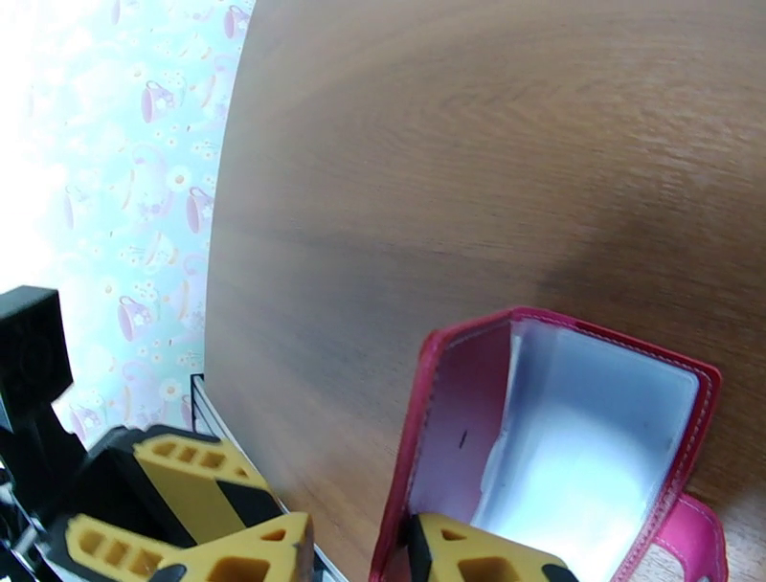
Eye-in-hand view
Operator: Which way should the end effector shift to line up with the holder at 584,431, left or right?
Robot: I'd say right.
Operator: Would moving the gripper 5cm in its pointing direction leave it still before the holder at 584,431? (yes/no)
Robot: no
